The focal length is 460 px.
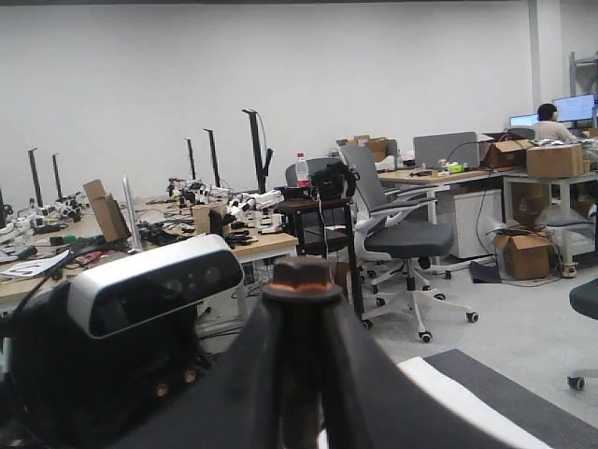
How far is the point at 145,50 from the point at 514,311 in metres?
3.735

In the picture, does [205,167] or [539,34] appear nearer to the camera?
[205,167]

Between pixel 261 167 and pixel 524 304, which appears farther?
pixel 524 304

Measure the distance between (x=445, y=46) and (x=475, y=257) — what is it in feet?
8.060

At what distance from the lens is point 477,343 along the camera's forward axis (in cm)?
233.7

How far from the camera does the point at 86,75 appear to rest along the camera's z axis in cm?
419.0

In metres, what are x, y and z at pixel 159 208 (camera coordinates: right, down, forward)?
(-1.064, 0.037, 3.478)

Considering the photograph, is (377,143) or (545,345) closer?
(545,345)

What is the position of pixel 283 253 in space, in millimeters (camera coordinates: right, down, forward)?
(-64, 196, 1801)

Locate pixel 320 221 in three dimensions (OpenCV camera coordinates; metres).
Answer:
(0.095, 0.085, 2.155)

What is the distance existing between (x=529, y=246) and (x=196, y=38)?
3381 mm

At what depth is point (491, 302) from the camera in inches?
111.23

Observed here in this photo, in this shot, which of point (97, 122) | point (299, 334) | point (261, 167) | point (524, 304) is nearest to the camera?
point (299, 334)

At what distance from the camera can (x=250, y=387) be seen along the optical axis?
0.249 ft

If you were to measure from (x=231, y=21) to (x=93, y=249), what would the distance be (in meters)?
3.154

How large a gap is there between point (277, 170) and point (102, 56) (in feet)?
6.257

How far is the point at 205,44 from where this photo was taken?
14.436ft

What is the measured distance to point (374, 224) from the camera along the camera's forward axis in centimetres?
254.7

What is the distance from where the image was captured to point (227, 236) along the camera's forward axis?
1947 mm

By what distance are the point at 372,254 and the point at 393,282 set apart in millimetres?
661

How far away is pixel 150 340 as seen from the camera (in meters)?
0.213

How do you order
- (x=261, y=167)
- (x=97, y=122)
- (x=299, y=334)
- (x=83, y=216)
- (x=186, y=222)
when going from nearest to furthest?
1. (x=299, y=334)
2. (x=261, y=167)
3. (x=186, y=222)
4. (x=83, y=216)
5. (x=97, y=122)

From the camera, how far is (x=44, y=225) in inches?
100.67
